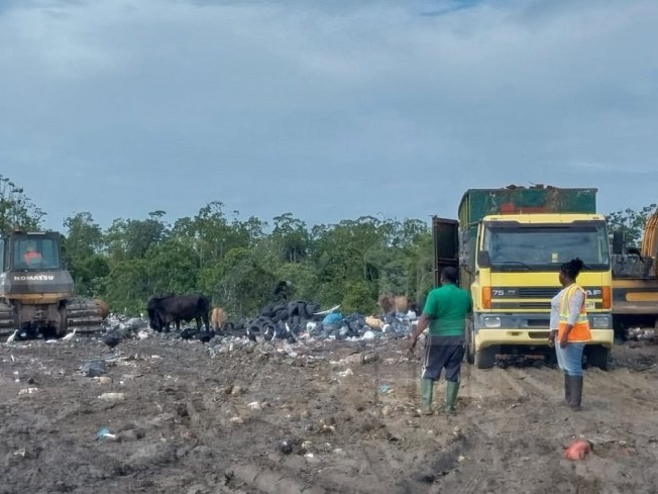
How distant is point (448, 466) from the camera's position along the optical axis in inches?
324

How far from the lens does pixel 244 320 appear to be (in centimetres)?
2746

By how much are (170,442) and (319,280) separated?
29.6 meters

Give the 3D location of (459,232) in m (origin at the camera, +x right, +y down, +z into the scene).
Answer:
(2.54, -0.27, 18.56)

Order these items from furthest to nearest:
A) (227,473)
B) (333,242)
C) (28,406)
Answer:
(333,242), (28,406), (227,473)

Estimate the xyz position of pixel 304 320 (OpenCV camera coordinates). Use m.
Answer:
(-0.66, 1.96, 25.56)

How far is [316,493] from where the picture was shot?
7.37 metres

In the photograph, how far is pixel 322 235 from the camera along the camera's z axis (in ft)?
166

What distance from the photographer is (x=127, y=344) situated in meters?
22.3

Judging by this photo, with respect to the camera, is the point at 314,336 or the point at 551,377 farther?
the point at 314,336

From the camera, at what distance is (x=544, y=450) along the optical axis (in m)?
8.78

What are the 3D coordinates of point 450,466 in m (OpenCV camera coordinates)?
(1.05, 1.89, 8.24)

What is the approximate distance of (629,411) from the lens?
36.1ft

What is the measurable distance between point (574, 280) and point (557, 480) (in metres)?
3.75

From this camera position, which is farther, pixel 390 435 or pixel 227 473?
pixel 390 435

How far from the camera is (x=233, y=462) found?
868cm

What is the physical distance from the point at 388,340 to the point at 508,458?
13.6 metres

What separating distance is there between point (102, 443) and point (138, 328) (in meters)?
18.0

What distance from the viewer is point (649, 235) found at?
21349mm

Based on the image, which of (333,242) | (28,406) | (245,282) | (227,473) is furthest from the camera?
(333,242)

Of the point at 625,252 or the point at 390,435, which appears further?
the point at 625,252

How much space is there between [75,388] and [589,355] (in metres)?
8.00

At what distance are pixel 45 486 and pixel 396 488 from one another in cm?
279
